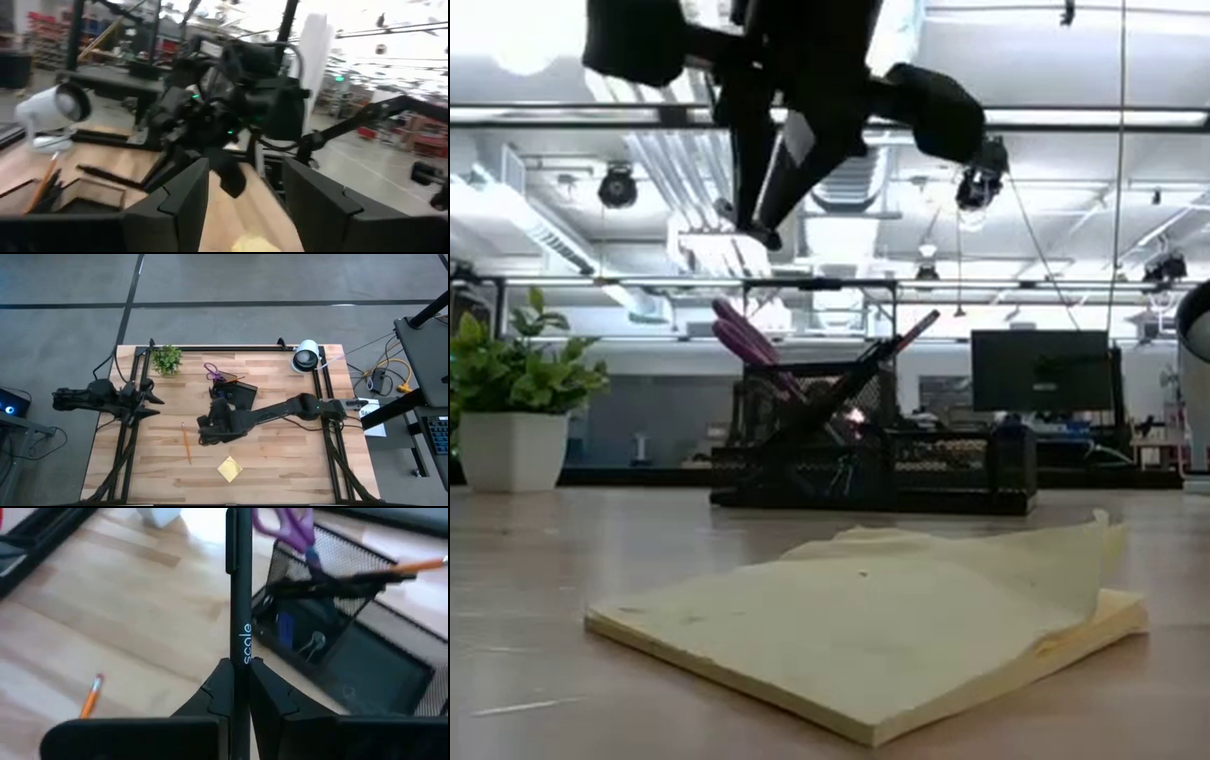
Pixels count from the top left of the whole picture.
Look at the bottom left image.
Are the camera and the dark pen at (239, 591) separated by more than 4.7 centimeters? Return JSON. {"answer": true}
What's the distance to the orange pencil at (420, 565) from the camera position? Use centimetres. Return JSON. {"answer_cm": 18.6}
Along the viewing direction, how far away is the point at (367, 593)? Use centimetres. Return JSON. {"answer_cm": 20.3}
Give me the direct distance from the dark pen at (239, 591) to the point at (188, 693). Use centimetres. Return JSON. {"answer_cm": 19.0}
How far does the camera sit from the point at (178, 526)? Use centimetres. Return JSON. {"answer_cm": 40.0}
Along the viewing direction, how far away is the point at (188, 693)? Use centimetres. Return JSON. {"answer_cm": 26.4}
